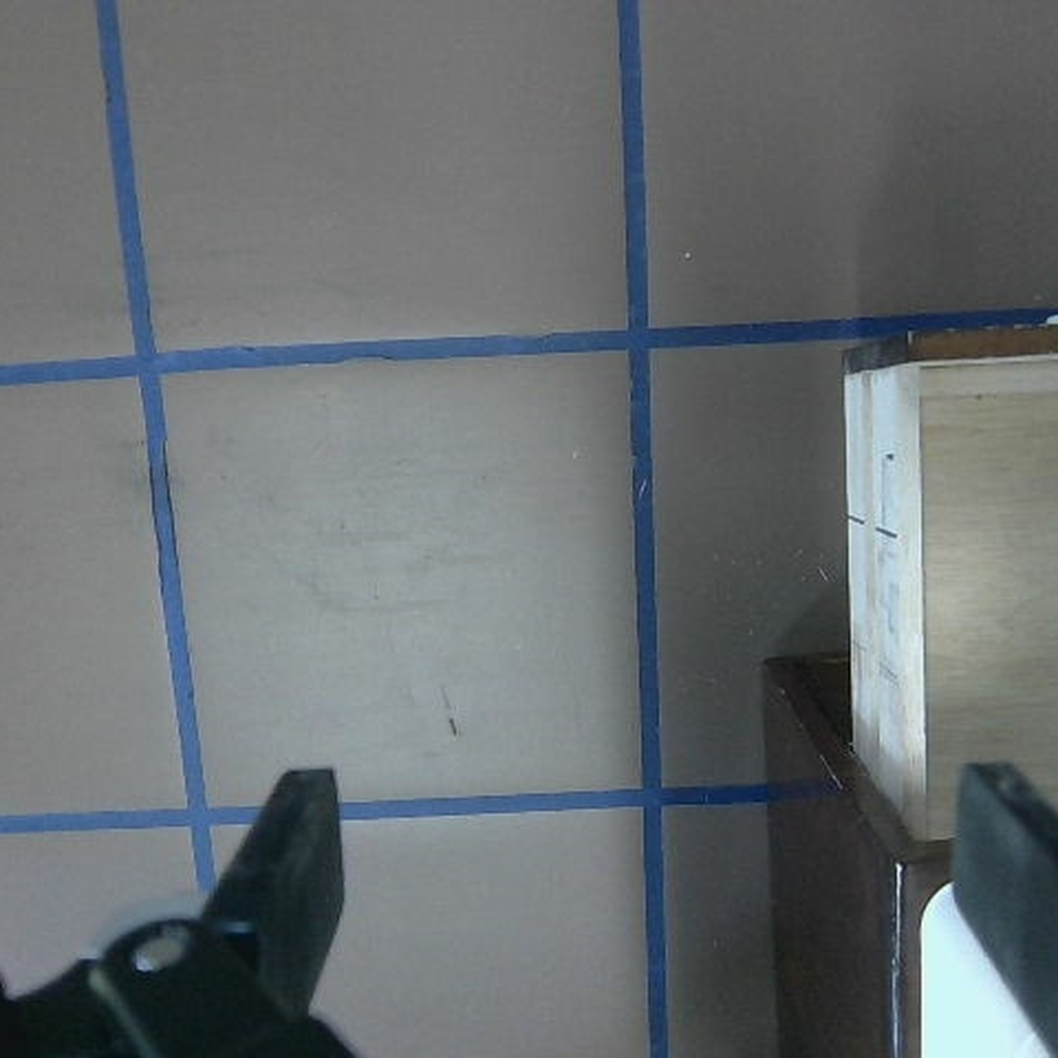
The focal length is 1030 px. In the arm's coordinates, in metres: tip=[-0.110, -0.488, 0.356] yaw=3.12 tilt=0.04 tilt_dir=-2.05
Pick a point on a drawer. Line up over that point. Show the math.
Drawer: pixel (1041, 574)
Going straight down, the gripper lands at: (599, 486)
Error right in the image ≈ 0.164 m
Error up in the image ≈ -0.020 m
Image right, in the arm's axes = (cos(yaw), sin(yaw)) = (cos(3.12), sin(3.12)) = (-1.000, 0.022)
Image up, in the arm's axes = (-sin(yaw), cos(yaw)) = (-0.022, -1.000)
Move = error right × image right + error up × image up = 0.164 × (-1.000, 0.022) + (-0.020) × (-0.022, -1.000) = (-0.164, 0.024) m
Target = tip + move = (-0.110, -0.488) + (-0.164, 0.024) = (-0.274, -0.464) m
Length of the move = √((-0.164)² + 0.024²) = 0.166 m
Lined up before the move (within 0.02 m)? 0.166 ≥ 0.02, so no
